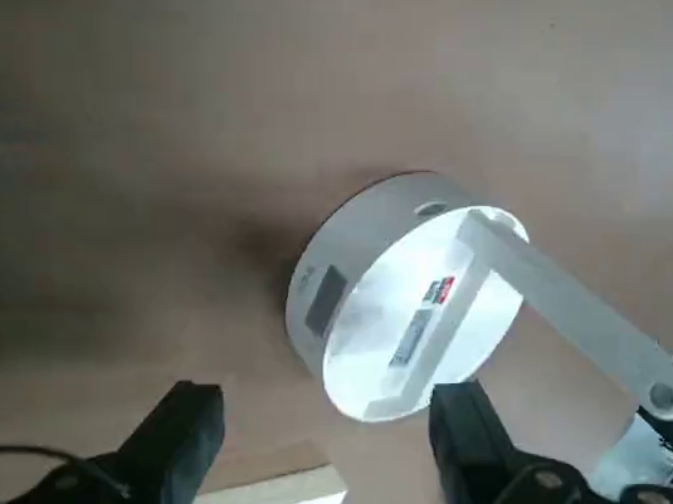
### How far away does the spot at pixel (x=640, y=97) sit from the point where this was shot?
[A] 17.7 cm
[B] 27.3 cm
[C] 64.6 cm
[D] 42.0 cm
B

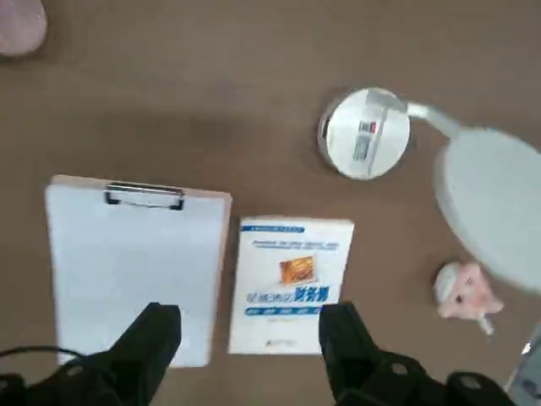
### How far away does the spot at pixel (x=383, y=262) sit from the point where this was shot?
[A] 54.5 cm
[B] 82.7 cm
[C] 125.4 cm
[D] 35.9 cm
A

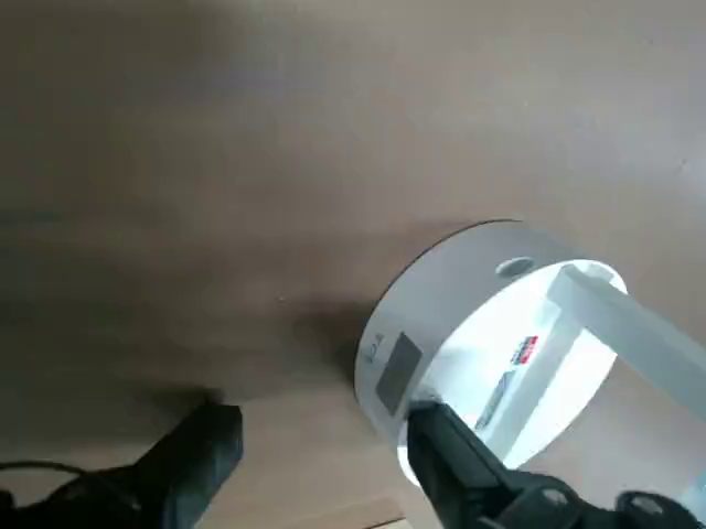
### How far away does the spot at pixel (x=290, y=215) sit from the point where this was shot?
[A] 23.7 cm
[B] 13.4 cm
B

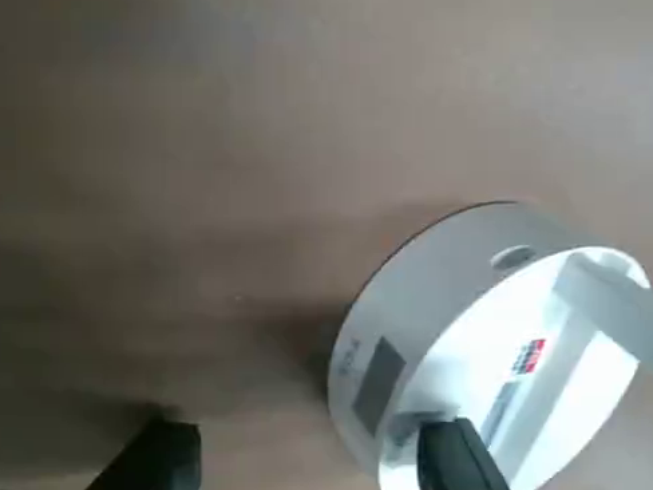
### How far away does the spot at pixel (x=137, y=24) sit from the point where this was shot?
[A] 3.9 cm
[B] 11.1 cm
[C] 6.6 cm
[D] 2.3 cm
B

